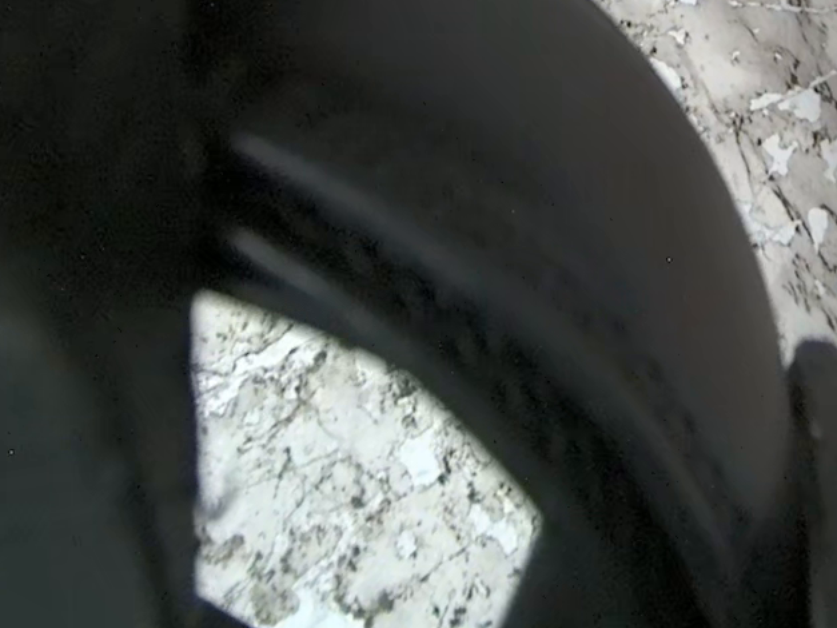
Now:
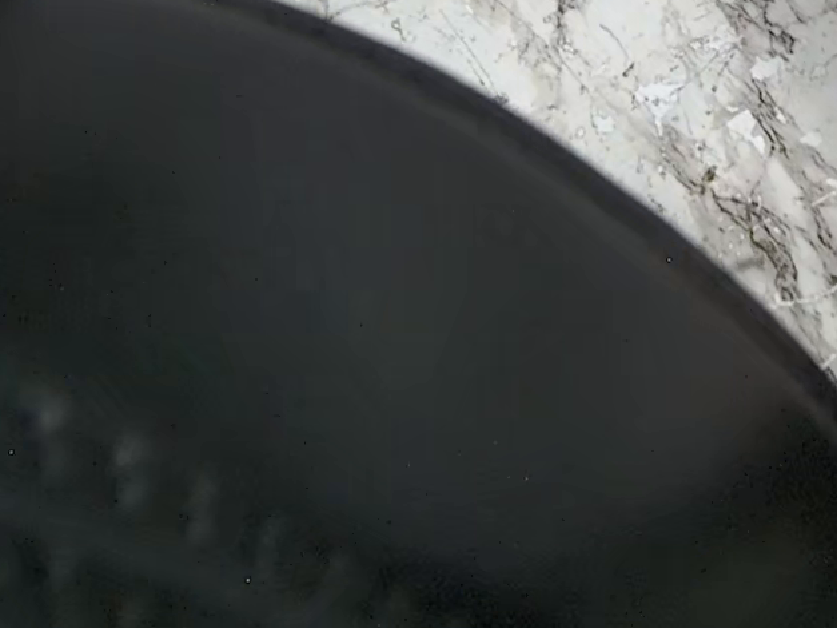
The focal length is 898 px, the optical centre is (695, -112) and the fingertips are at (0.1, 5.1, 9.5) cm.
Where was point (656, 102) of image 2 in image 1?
out of view
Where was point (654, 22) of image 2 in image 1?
out of view
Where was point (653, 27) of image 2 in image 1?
out of view
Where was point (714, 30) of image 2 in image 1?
out of view
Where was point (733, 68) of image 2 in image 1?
out of view
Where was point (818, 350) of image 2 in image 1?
[818, 62]
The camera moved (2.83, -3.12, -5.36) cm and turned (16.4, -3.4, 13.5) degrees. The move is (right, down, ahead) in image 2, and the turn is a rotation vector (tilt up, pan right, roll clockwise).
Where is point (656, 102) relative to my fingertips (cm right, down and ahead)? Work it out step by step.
Same point in image 1: out of view, so can't triangulate
Depth by eye: about 33.8 cm
Right of the camera: about -1.5 cm
Down from the camera: about 7.5 cm
From the fingertips = (right, down, depth) - fingertips = (-1.5, 7.5, 33.8) - (0.1, 5.1, 9.5) = (-1.6, 2.4, 24.3) cm
Is that point where the fingertips would close? no
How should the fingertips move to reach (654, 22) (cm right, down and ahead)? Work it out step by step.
Same point in image 1: out of view, so can't triangulate
Depth by eye: about 35.9 cm
Right of the camera: about -1.6 cm
Down from the camera: about 5.0 cm
From the fingertips = (right, down, depth) - fingertips = (-1.6, 5.0, 35.9) - (0.1, 5.1, 9.5) = (-1.7, -0.1, 26.4) cm
Is that point where the fingertips would close? no
